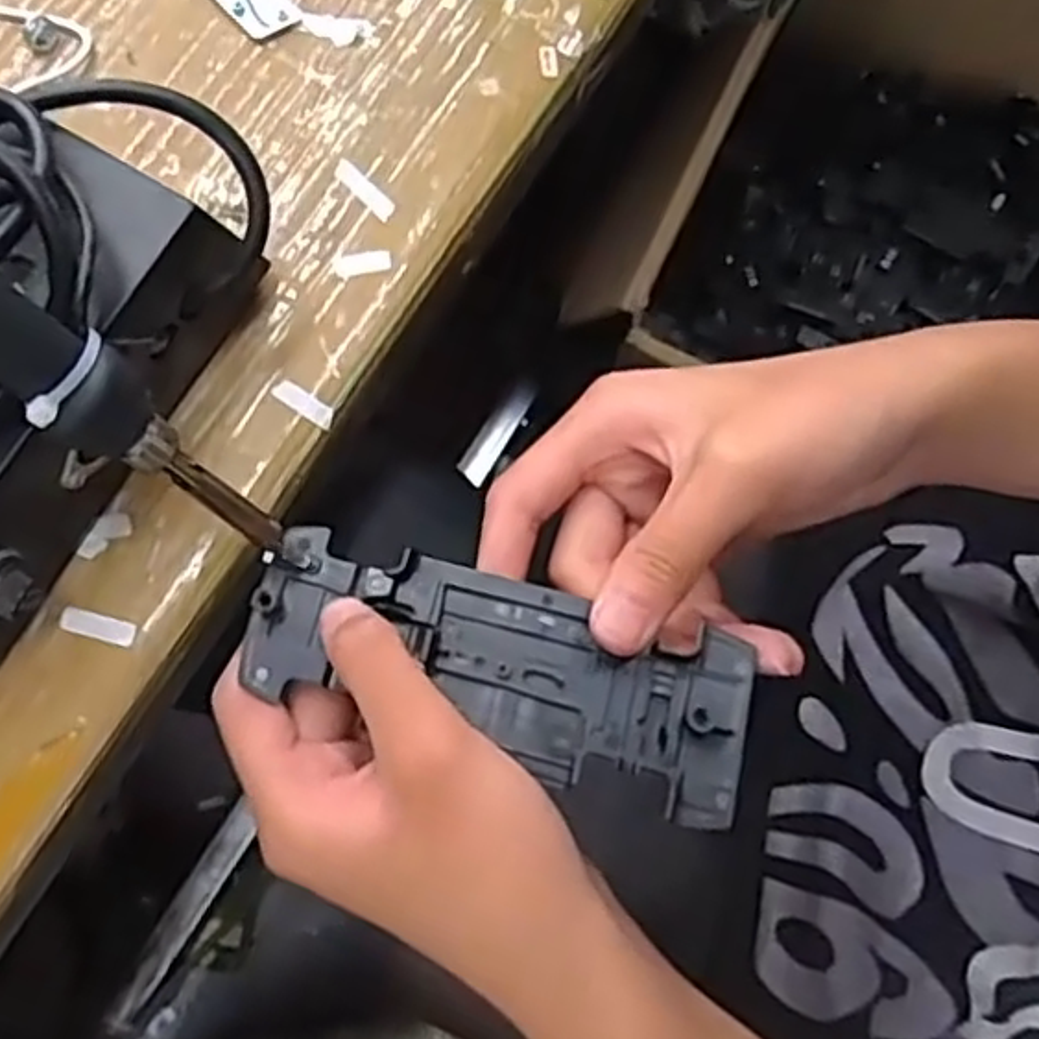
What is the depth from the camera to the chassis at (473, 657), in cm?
26.9
